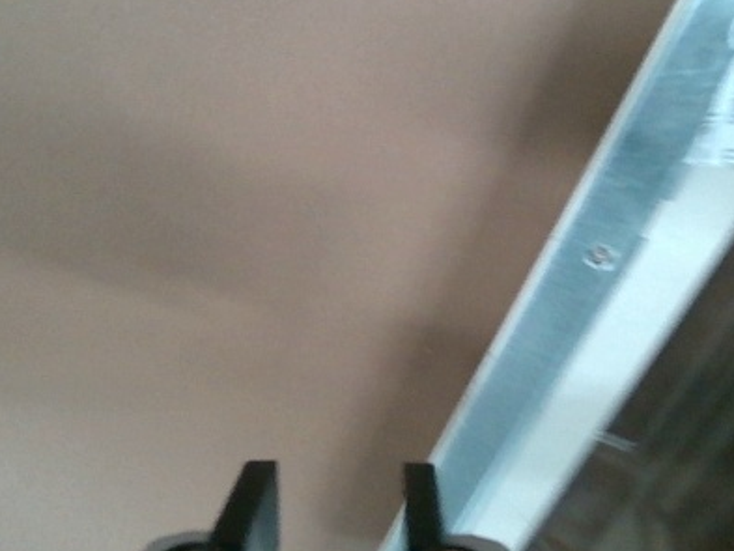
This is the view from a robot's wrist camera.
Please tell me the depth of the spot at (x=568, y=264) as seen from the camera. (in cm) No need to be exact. roughly 20 cm
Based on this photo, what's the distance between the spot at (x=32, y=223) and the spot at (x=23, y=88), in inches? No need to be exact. roughly 2 in
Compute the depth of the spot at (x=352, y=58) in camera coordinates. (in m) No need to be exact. roughly 0.21 m
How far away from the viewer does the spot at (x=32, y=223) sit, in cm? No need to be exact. roughly 25 cm
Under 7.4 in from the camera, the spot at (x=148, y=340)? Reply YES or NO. NO
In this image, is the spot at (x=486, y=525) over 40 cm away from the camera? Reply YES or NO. NO
